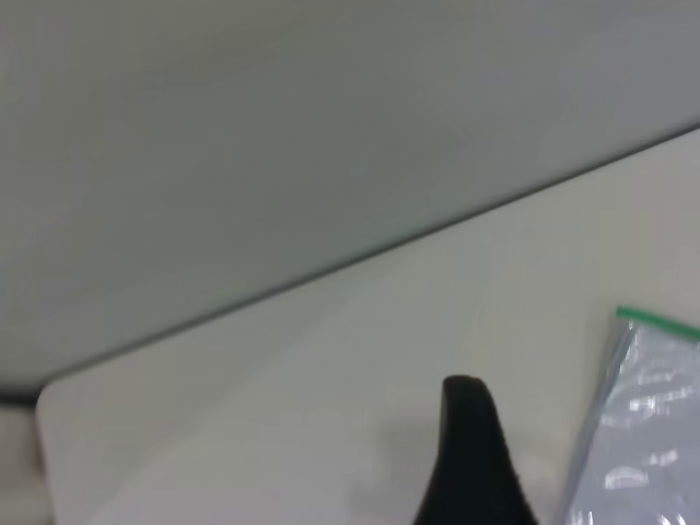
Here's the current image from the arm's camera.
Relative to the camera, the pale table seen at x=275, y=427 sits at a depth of 0.645 m.
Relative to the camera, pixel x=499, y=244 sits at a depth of 0.659 m.
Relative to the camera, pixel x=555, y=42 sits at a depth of 0.471 m.
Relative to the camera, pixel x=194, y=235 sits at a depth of 0.550 m.
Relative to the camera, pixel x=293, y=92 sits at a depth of 0.424 m.
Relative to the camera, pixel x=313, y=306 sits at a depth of 0.676 m.
